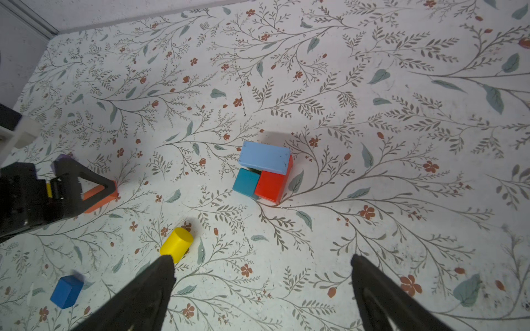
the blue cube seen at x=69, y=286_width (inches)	1.3
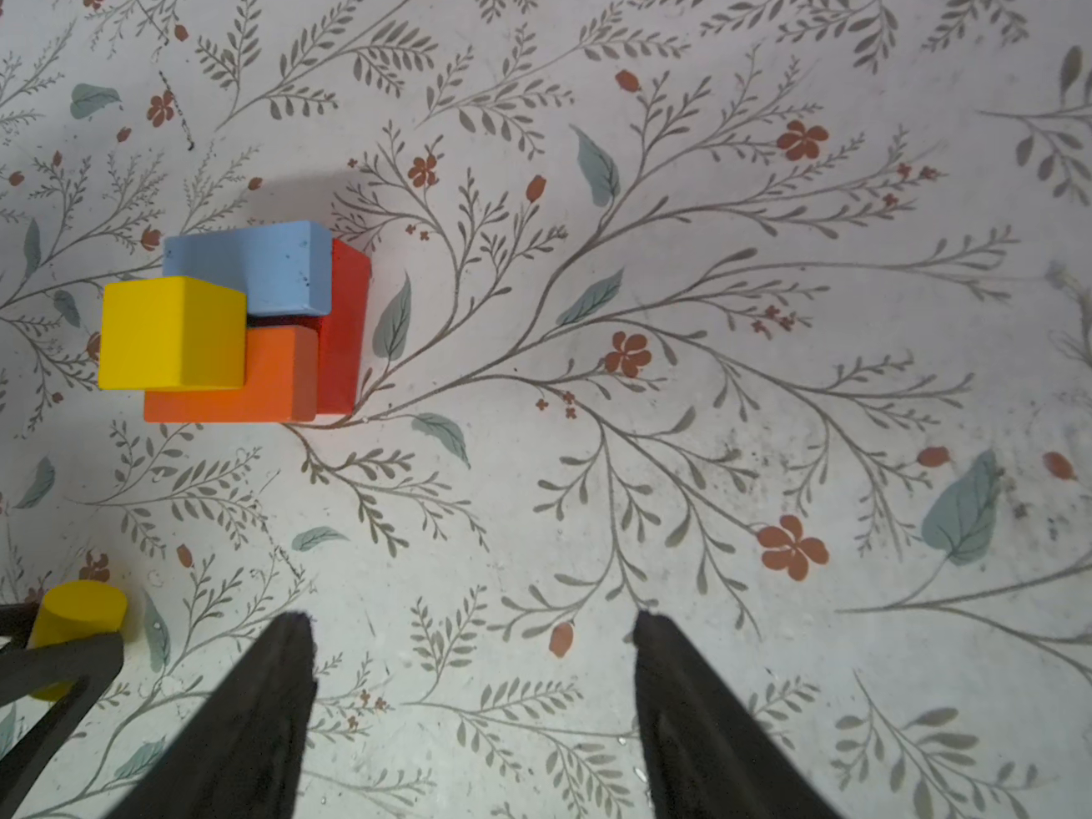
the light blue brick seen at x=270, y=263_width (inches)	1.1
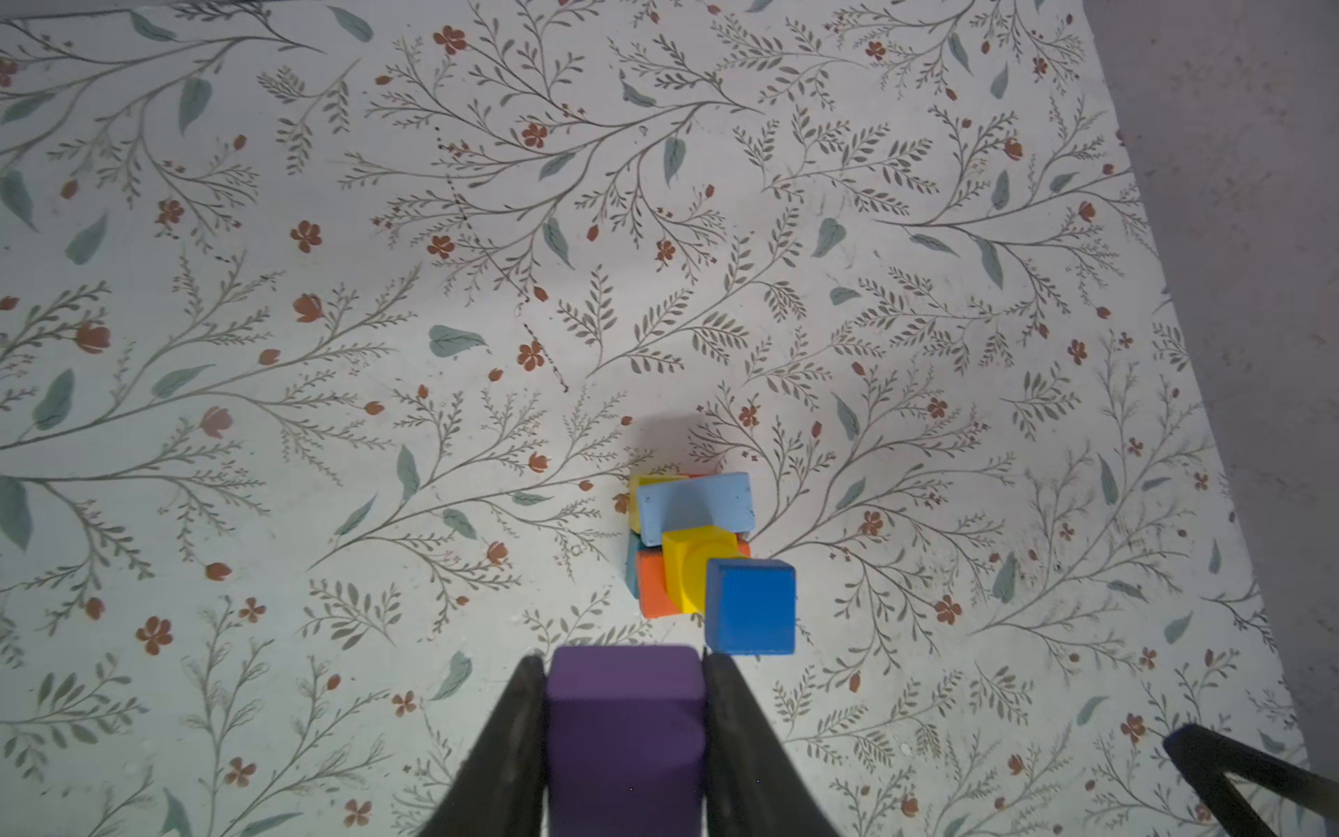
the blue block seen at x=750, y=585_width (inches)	1.3
